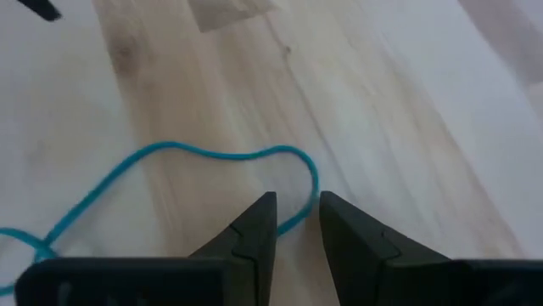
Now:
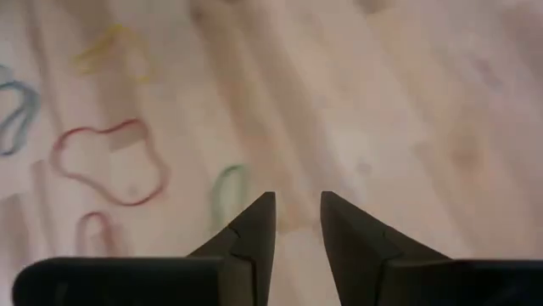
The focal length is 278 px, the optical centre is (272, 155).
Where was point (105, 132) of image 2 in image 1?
out of view
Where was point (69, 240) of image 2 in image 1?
out of view
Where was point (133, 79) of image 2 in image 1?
out of view
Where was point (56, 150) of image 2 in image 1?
out of view
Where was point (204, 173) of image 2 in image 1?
out of view
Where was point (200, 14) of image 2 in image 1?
[135, 49]
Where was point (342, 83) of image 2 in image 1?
hidden
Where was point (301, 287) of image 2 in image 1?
out of view
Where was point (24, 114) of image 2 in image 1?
out of view
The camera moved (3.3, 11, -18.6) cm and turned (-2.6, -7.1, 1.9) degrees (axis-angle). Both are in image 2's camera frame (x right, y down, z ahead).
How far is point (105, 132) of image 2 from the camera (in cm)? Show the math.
Match in image 1: out of view, so can't triangulate
Depth ≈ 29.9 cm
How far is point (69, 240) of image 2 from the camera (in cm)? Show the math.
Match in image 1: out of view, so can't triangulate
Depth ≈ 27.6 cm
